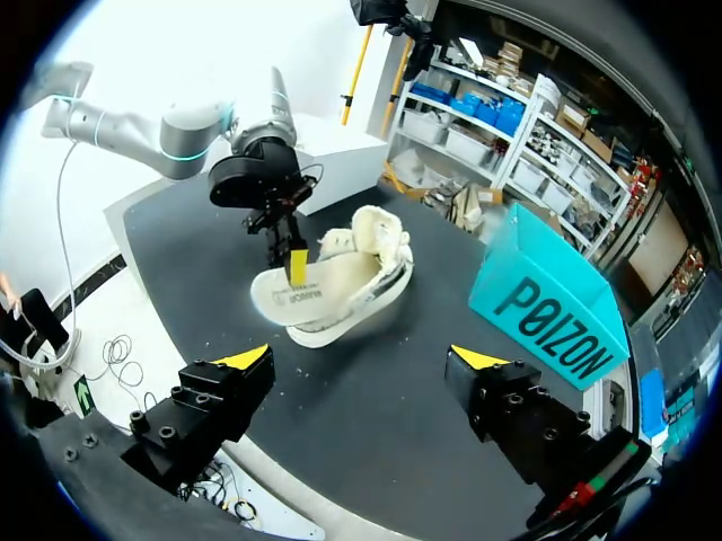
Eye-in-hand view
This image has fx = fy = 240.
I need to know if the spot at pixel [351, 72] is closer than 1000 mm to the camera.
No

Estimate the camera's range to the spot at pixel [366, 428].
The camera is 242 mm from the spot at pixel [366, 428].

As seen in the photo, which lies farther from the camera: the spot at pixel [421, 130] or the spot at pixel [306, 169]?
the spot at pixel [421, 130]

